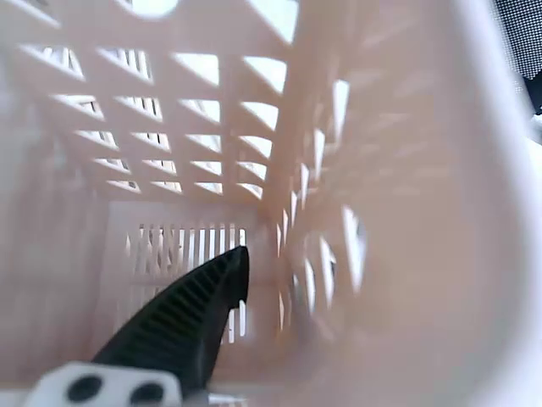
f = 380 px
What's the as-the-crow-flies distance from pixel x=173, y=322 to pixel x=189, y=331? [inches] 0.2 inches.
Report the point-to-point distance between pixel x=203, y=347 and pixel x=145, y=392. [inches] 0.8 inches.
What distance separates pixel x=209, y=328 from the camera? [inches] 3.9 inches.
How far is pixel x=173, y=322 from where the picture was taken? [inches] 3.7 inches.
